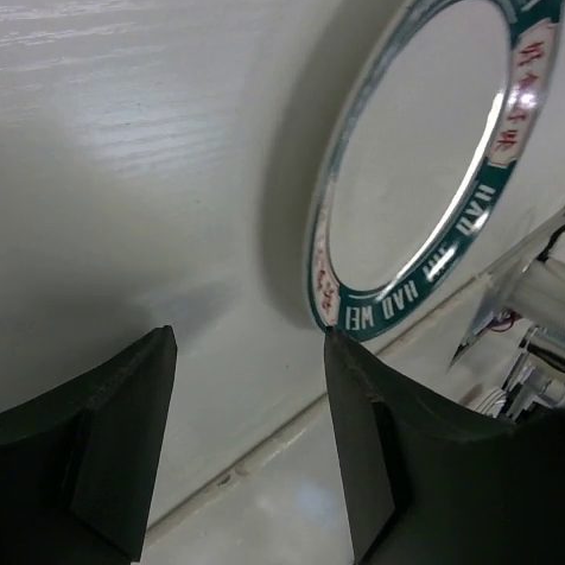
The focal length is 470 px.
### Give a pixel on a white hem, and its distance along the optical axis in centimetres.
I can't answer that: there isn't a white hem in the photo.

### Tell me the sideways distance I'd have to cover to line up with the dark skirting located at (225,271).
I can't tell, because I don't see any dark skirting.

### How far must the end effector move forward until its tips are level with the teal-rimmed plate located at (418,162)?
The teal-rimmed plate located at (418,162): 9.6 cm.

